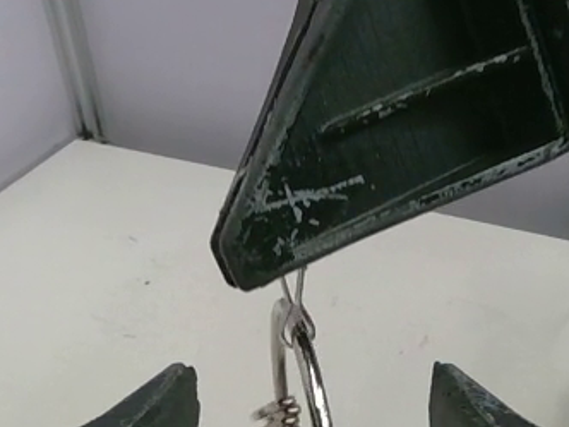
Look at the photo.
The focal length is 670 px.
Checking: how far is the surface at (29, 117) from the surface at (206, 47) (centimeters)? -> About 24.6 centimeters apart.
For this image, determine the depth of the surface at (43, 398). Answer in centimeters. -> Maybe 54.2 centimeters.
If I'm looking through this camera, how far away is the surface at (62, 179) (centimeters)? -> Roughly 83.6 centimeters from the viewpoint.
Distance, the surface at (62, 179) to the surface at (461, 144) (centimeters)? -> About 74.5 centimeters, straight-line.
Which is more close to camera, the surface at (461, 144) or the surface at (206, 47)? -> It's the surface at (461, 144).
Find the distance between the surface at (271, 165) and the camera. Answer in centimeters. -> 14.6 centimeters, roughly.
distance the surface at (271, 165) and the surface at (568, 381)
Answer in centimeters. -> About 47.2 centimeters, straight-line.
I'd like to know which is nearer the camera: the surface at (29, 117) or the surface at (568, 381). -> The closer one is the surface at (568, 381).
